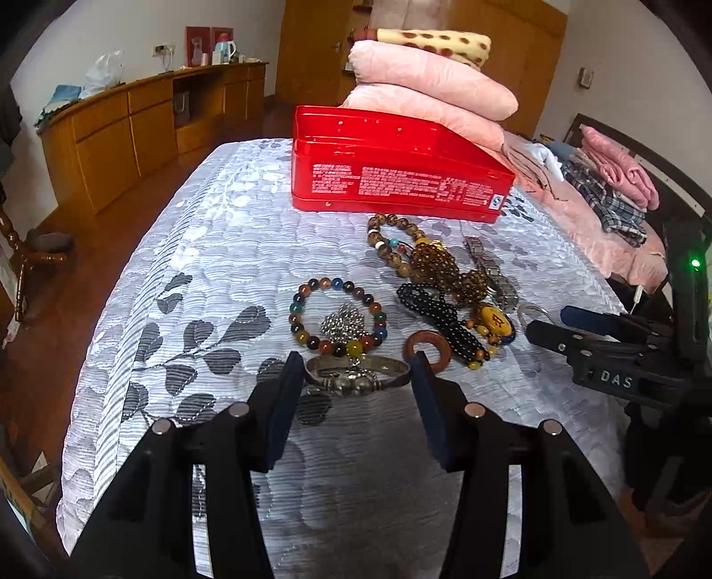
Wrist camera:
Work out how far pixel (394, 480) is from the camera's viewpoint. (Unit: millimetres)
106
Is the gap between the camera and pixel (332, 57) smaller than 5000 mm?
Yes
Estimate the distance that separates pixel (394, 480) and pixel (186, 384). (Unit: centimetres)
11.5
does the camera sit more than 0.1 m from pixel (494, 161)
Yes
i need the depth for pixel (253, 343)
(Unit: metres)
0.145
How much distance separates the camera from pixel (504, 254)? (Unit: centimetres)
25.5
